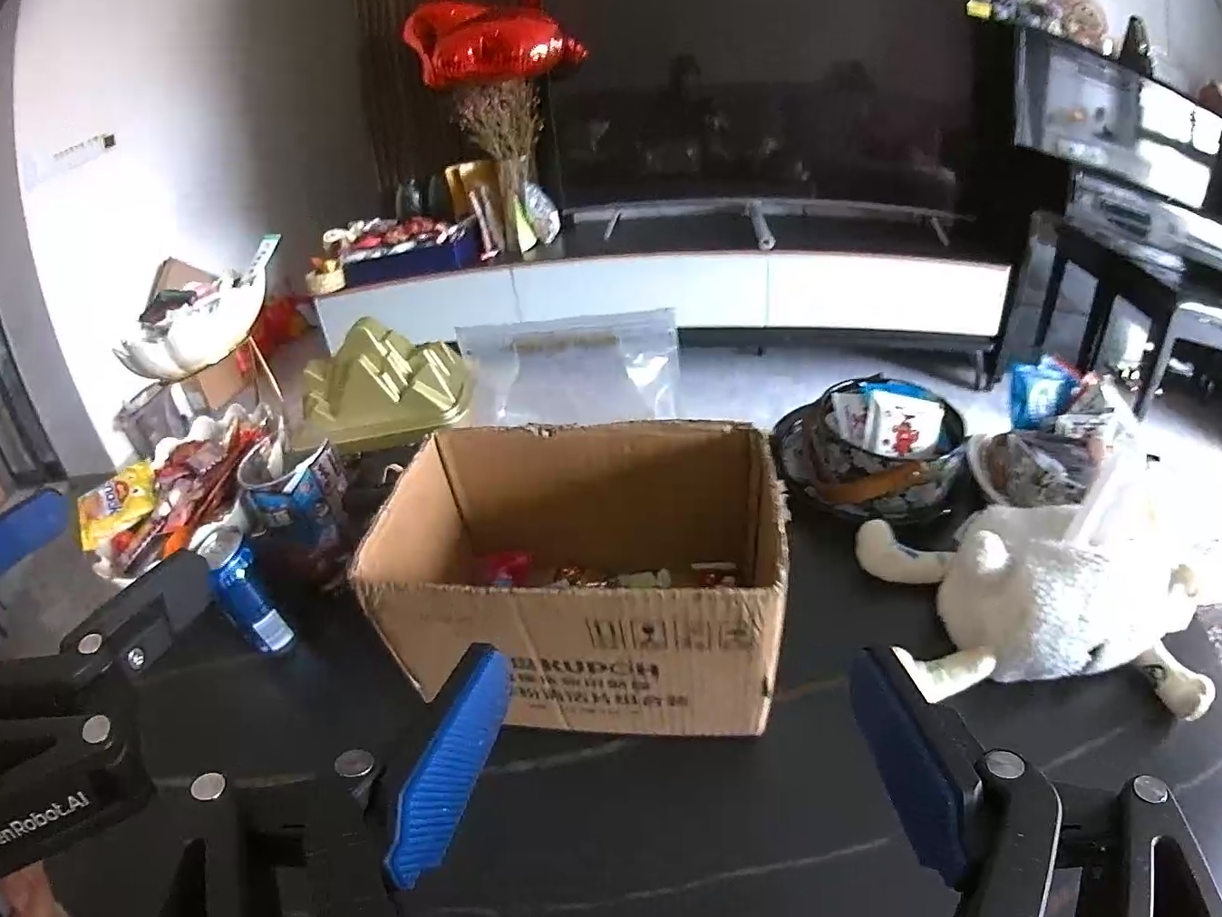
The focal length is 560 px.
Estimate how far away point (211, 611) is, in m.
0.427
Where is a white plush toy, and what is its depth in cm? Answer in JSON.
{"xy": [1056, 590], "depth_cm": 30.9}
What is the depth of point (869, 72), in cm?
113.2
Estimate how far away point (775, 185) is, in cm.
139.1
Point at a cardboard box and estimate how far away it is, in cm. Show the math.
Location: (653, 495)
Opposite edges: (568, 427), (568, 729)
Size in the image = 729 - 427 = 302 px
True size ≈ 20.0 cm
Distance = focal length × true size / size in the image = 560 × 20.0 / 302 = 37.1 cm
